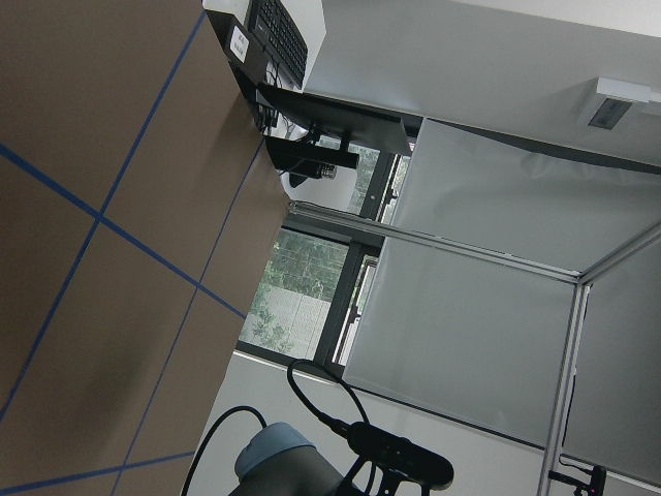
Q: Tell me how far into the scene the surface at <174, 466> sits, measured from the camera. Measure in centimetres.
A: Roughly 122.7cm.
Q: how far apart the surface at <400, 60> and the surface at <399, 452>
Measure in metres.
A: Around 2.548m.
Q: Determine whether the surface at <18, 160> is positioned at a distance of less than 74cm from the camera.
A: Yes
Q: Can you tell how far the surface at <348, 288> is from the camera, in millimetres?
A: It's about 2971mm away.
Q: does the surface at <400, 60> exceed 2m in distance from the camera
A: Yes
